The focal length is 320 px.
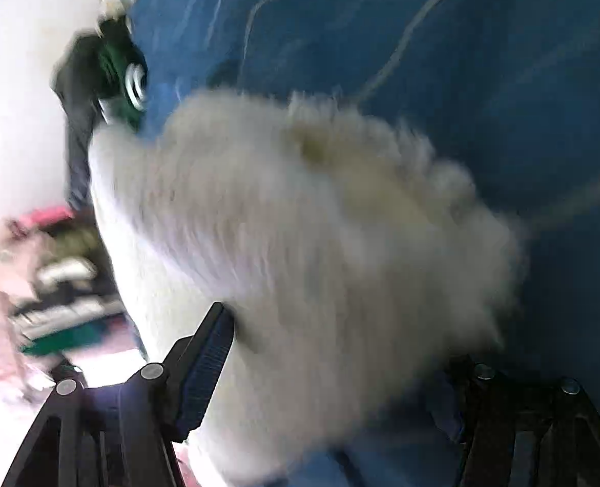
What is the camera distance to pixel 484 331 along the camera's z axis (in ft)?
0.268

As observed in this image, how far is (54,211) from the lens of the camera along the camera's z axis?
1.596 metres

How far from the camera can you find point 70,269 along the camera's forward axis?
4.782ft

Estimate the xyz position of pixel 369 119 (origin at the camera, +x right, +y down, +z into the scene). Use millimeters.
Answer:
(24, -44, 104)

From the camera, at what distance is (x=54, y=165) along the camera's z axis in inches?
51.06

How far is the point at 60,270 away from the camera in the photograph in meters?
1.422

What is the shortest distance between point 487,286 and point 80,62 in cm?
61.3

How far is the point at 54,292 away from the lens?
1412 millimetres

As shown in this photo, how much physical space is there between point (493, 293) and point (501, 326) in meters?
0.014

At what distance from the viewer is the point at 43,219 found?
5.066 feet

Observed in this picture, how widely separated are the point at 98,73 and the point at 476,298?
53.8 cm

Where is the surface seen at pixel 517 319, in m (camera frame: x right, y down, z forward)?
(0.066, 0.024, 0.079)

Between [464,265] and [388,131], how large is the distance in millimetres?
50

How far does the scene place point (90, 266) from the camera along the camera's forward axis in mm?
1526

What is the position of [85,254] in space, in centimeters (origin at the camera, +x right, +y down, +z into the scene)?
(-126.9, 7.6, 156.3)

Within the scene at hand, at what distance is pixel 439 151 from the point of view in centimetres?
8.8

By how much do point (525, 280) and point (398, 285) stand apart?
0.129ft
